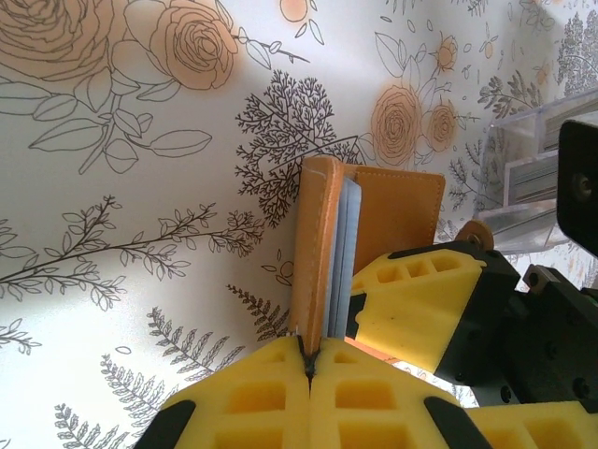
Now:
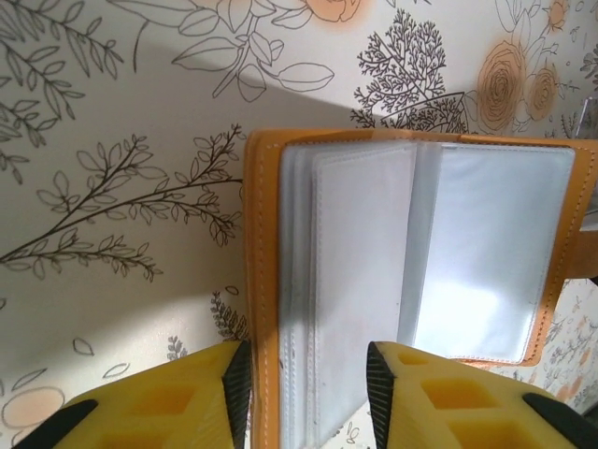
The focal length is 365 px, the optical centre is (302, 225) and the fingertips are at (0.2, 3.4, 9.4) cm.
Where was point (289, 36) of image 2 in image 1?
[157, 108]
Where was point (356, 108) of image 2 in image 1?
[240, 164]
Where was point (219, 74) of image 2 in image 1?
[83, 152]
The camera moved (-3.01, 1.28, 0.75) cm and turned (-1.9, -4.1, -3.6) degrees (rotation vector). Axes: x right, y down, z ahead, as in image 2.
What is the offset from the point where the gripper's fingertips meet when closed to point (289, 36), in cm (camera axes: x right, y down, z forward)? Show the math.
Same point in image 1: (157, 108)
Lens distortion: small
Corrected for the turn = (157, 108) rotated by (1.9, 4.1, 3.6) degrees = (193, 90)
Shift in x = 193 - 289 = -96 px
Pixels from centre = 193 - 302 = -109 px
Depth = (focal length * move right - pixels from centre * move ahead) / shift = (365 * (-3.01) - (-109) * 0.75) / (-96) = (-1098.65 - (-81.75)) / (-96) = -1016.9 / (-96) = 10.6 cm
Right of the camera = (x - centre x) * depth / focal length = (289 - 302) * 10.6 / 365 = -0.4 cm
Down from the camera = (y - centre y) * depth / focal length = (36 - 225) * 10.6 / 365 = -5.5 cm
From the fingertips = (right, down, depth) - fingertips = (-0.4, -5.5, 10.6) - (0.2, 3.4, 9.4) = (-0.6, -8.9, 1.2) cm
Would the fingertips close on that exact spot? no
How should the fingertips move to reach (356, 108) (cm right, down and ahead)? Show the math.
Same point in image 1: (240, 164)
Lens distortion: small
Corrected for the turn = (240, 164) rotated by (1.9, 4.1, 3.6) degrees = (271, 149)
Shift in x = 271 - 356 = -85 px
Pixels from centre = 271 - 302 = -31 px
Depth = (focal length * move right - pixels from centre * move ahead) / shift = (365 * (-3.01) - (-31) * 0.75) / (-85) = (-1098.65 - (-23.25)) / (-85) = -1075.4 / (-85) = 12.7 cm
Right of the camera = (x - centre x) * depth / focal length = (356 - 302) * 12.7 / 365 = 1.9 cm
Down from the camera = (y - centre y) * depth / focal length = (108 - 225) * 12.7 / 365 = -4.1 cm
From the fingertips = (right, down, depth) - fingertips = (1.9, -4.1, 12.7) - (0.2, 3.4, 9.4) = (1.7, -7.5, 3.3) cm
Would the fingertips close on that exact spot? no
